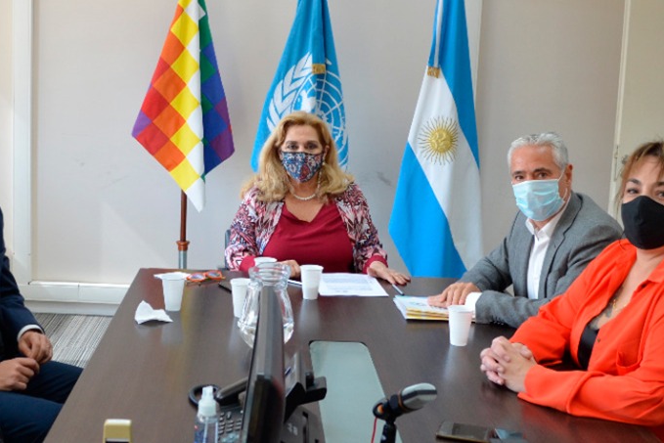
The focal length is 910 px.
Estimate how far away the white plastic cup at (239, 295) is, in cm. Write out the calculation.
Edges: (234, 278), (239, 318)
True size ≈ 10.2 cm
Size in pixels = √((239 − 234)² + (318 − 278)²) = 40 px
Depth = focal length × true size ÷ size in pixels = 910 × 10.2 ÷ 40 = 232.1 cm
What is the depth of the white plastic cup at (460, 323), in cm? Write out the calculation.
Edges: (460, 305), (461, 347)
True size ≈ 9.6 cm
Size in pixels = √((461 − 460)² + (347 − 305)²) = 42 px
Depth = focal length × true size ÷ size in pixels = 910 × 9.6 ÷ 42 = 208.0 cm
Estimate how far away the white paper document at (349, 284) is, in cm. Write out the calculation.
Edges: (318, 288), (385, 289)
True size ≈ 19.6 cm
Size in pixels = √((385 − 318)² + (289 − 288)²) = 67 px
Depth = focal length × true size ÷ size in pixels = 910 × 19.6 ÷ 67 = 266.2 cm
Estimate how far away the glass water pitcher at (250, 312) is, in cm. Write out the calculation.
Edges: (252, 266), (252, 345)
True size ≈ 17.5 cm
Size in pixels = 345 − 266 = 79 px
Depth = focal length × true size ÷ size in pixels = 910 × 17.5 ÷ 79 = 201.6 cm
